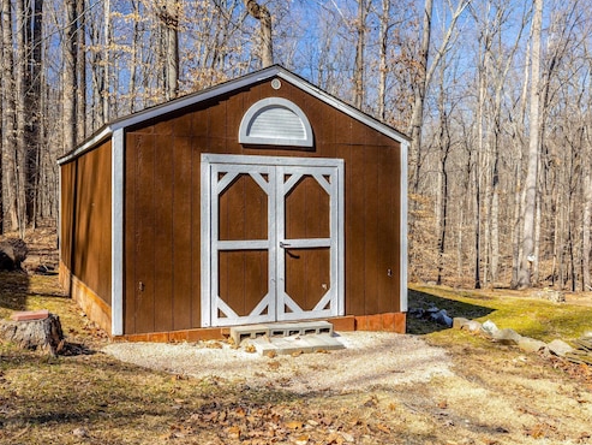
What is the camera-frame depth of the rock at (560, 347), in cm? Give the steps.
Edge pixels: (549, 342), (569, 353)
True span parallel to the image plane ≈ 31.4 cm
Span in pixels = √((569 − 549)² + (353 − 342)²) = 23 px
Focal length ≈ 520 px
Distance = focal length × true span / span in pixels = 520 × 31.4 / 23 = 709.9 cm
